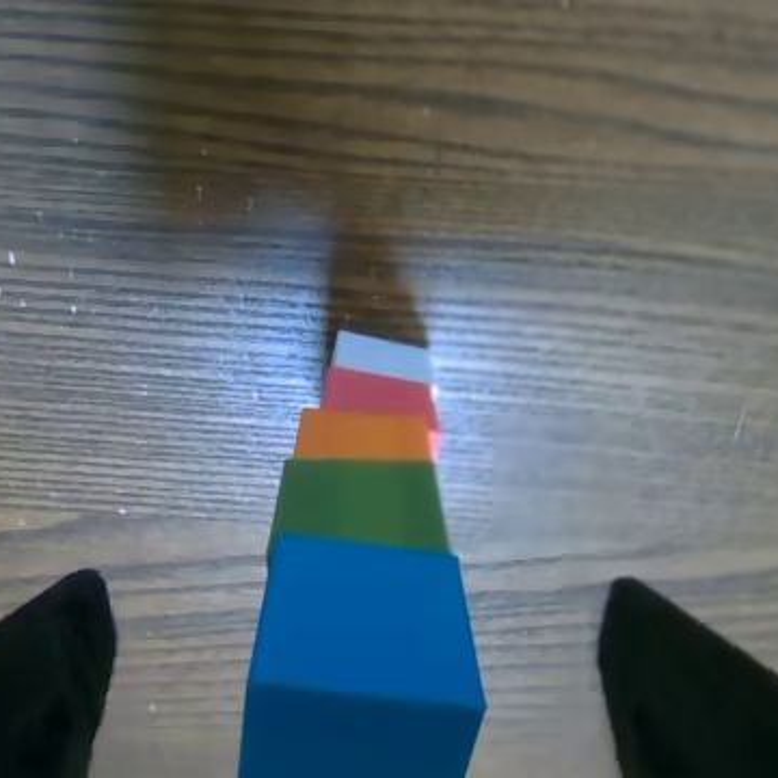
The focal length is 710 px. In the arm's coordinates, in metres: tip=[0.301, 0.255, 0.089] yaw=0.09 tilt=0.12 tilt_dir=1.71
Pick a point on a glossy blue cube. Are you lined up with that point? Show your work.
Glossy blue cube: at (366, 690)
Spot straight below the gripper: (353, 613)
Offset right in the image ~ 0.002 m
Offset up in the image ~ 0.009 m, after correcting for the viewing angle (in raw pixels, the point is below the landing spot)
Image right, in the arm's axes = (cos(yaw), sin(yaw)) = (cos(0.09), sin(0.09)) = (0.996, 0.090)
Image up, in the arm's axes = (-sin(yaw), cos(yaw)) = (-0.090, 0.996)
Move = offset right * image right + offset up * image up = 0.002 * (0.996, 0.090) + 0.009 * (-0.090, 0.996) = (0.001, 0.009) m
Goal = tip + move = (0.301, 0.255) + (0.001, 0.009) = (0.302, 0.264) m
Distance to move = sqrt(0.001**2 + 0.009**2) = 0.009 m
Lined up (within 0.02 m)? 0.009 < 0.02, so yes
